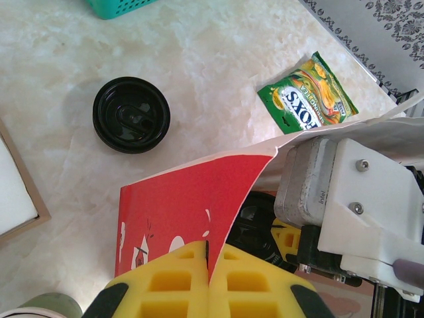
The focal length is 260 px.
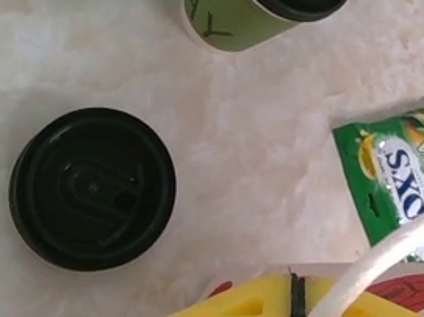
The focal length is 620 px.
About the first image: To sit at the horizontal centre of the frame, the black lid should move right.
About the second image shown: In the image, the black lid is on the left.
